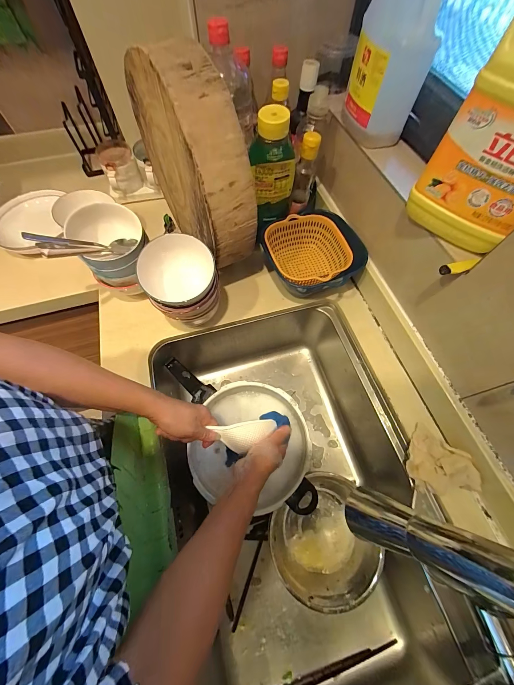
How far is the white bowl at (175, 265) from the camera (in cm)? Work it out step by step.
Edges: (136, 269), (215, 269)
Real size ~ 14.0 cm
Apparent size = 215 - 136 = 79 px
Focal length ~ 260 px
Distance from the camera = focal length * real size / apparent size = 260 * 14.0 / 79 = 46.1 cm
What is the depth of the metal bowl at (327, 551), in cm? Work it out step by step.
Edges: (326, 472), (326, 614)
Real size ~ 28.4 cm
Apparent size = 614 - 472 = 142 px
Distance from the camera = focal length * real size / apparent size = 260 * 28.4 / 142 = 52.0 cm
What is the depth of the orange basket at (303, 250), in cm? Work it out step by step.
Edges: (267, 249), (351, 249)
Real size ~ 18.8 cm
Apparent size = 351 - 267 = 84 px
Distance from the camera = focal length * real size / apparent size = 260 * 18.8 / 84 = 58.2 cm
